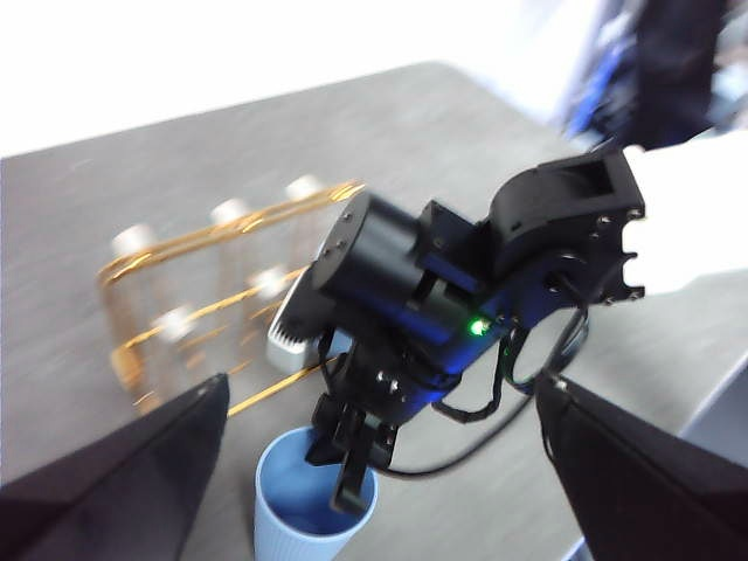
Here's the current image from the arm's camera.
the rack at pixel x=212, y=234 left/right of gripper ... left
the rack at pixel x=212, y=234 z distance from camera ... 44.4 cm
